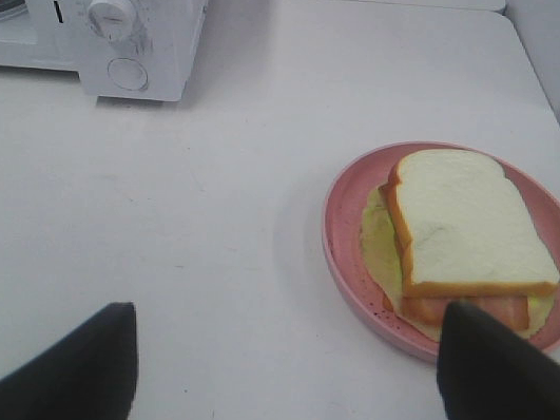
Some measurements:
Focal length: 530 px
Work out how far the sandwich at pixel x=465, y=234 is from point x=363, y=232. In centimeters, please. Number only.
8.0
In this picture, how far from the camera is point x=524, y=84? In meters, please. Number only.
0.597
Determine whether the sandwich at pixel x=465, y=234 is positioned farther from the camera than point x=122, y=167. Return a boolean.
false
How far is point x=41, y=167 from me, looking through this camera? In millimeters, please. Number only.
477
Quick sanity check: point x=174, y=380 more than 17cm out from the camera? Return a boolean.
true
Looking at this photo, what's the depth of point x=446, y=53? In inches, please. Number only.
24.7
